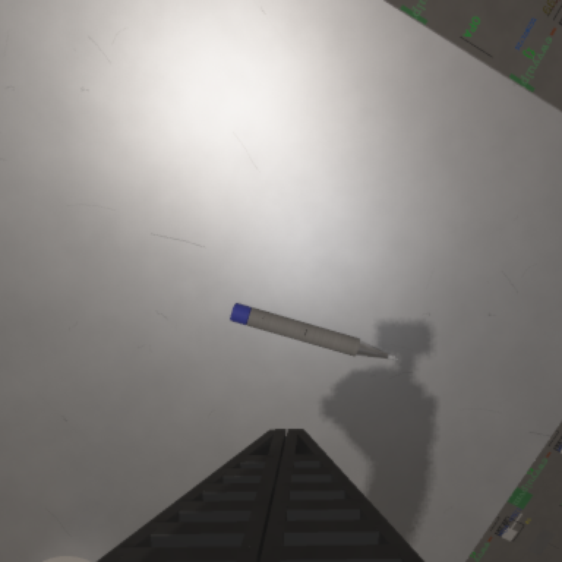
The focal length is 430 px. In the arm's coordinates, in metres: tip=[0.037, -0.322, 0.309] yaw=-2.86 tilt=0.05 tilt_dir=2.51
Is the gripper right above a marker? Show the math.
Marker: at (305, 332)
Where the gripper would land: (299, 284)
Offset right in the image: about 0.004 m
Offset up in the image: about -0.038 m
Image right, in the arm's axes = (cos(yaw), sin(yaw)) = (cos(-2.86), sin(-2.86)) = (-0.961, -0.278)
Image up, in the arm's axes = (-sin(yaw), cos(yaw)) = (0.278, -0.961)
Move = offset right * image right + offset up * image up = 0.004 * (-0.961, -0.278) + (-0.038) * (0.278, -0.961) = (-0.014, 0.035) m
New position = tip + move = (0.037, -0.322) + (-0.014, 0.035) = (0.023, -0.287) m
Distance to move = sqrt((-0.014)^2 + 0.035^2) = 0.038 m
Lined up (within 0.02 m)? 0.038 >= 0.02, so no
